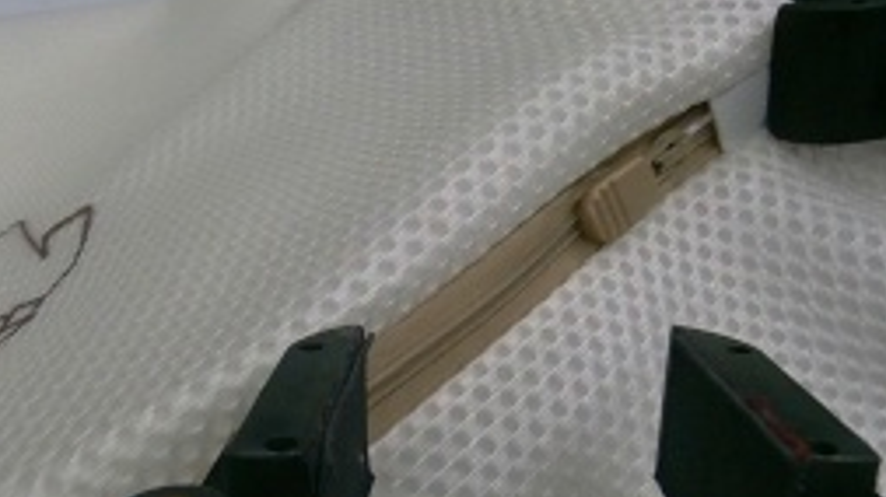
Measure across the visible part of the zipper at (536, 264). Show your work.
True span ≈ 1.3 cm
Endpoints: (509, 231), (556, 288)
Span in the image = √((556 - 509)² + (288 - 231)²) = 74 px
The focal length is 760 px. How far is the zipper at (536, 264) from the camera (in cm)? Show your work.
Depth = focal length · true span / span in the image = 760 · 1.3 / 74 = 13.4 cm
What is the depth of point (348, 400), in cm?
8.5
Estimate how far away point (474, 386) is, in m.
0.124
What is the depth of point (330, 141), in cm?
16.4
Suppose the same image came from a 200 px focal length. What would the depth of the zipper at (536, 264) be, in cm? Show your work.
Depth = focal length · true span / span in the image = 200 · 1.3 / 74 = 3.5 cm
